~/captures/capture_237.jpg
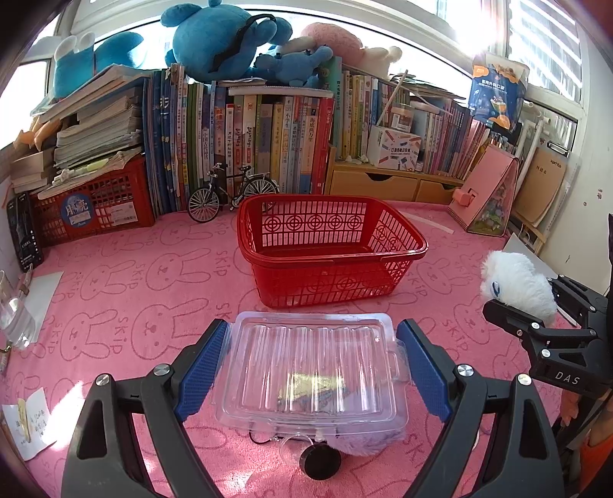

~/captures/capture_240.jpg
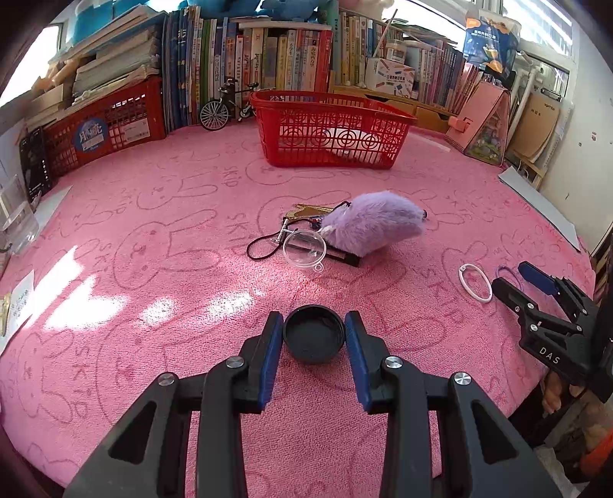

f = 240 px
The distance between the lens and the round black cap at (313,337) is 11.7 cm.
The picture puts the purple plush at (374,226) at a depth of 12.7 cm.
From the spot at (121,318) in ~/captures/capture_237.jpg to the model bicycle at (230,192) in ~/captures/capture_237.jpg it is 29.7 cm.
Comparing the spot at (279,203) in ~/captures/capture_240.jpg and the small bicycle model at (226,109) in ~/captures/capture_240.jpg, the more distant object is the small bicycle model at (226,109) in ~/captures/capture_240.jpg.
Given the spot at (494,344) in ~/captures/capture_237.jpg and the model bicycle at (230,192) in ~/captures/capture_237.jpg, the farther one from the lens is the model bicycle at (230,192) in ~/captures/capture_237.jpg.
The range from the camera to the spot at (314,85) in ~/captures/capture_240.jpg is 43.4 cm.
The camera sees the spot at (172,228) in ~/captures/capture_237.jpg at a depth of 37.2 cm.
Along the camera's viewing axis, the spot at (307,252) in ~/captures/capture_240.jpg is 17.7 cm out.
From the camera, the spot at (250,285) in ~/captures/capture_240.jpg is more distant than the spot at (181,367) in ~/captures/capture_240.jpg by 4.6 cm.
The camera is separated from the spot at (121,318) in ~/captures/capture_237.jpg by 21.3 cm.
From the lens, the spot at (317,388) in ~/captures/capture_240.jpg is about 11.1 cm away.
